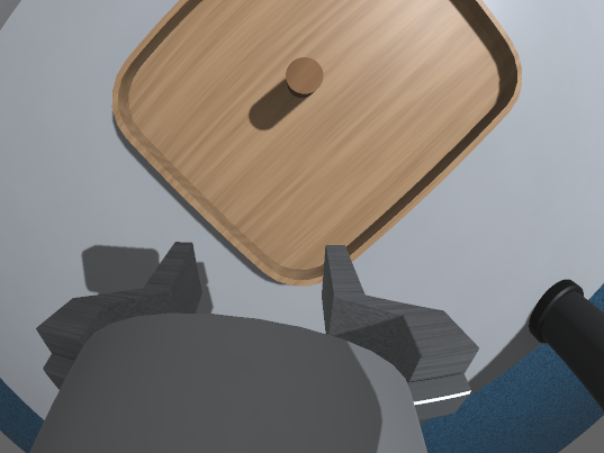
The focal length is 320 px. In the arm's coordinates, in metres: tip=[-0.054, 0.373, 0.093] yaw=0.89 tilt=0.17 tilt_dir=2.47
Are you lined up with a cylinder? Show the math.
Cylinder: pixel (304, 76)
Where the gripper would land: (279, 174)
Gap right in the image: about 0.017 m
Gap up in the image: about 0.071 m
Image right, in the arm's axes = (cos(yaw), sin(yaw)) = (cos(0.89), sin(0.89)) = (0.629, 0.777)
Image up, in the arm's axes = (-sin(yaw), cos(yaw)) = (-0.777, 0.629)
Move = gap right * image right + gap up * image up = 0.017 * (0.629, 0.777) + 0.071 * (-0.777, 0.629) = (-0.044, 0.058) m
Target = tip + move = (-0.054, 0.373) + (-0.044, 0.058) = (-0.098, 0.431) m
Distance to move = sqrt((-0.044)^2 + 0.058^2) = 0.073 m
Lined up (within 0.02 m)? 0.073 >= 0.02, so no
